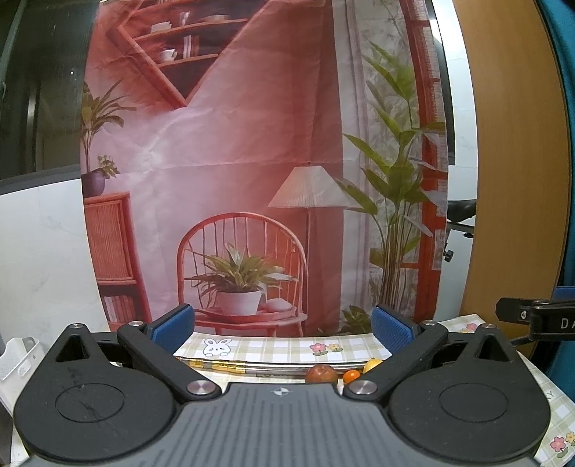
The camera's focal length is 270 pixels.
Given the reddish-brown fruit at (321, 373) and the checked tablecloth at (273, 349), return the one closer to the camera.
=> the reddish-brown fruit
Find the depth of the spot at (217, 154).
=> 70.8 cm
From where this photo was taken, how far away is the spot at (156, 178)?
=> 70.3 cm
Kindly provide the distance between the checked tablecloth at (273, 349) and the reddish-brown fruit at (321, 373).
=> 18.6 cm
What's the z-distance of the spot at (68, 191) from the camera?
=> 91.0 cm
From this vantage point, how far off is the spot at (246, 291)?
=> 79.6 cm
